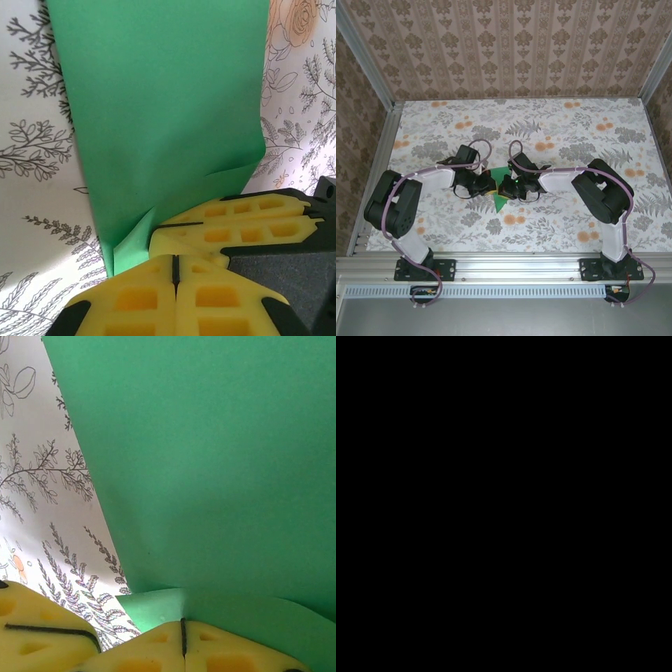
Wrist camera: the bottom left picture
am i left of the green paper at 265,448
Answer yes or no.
Yes.
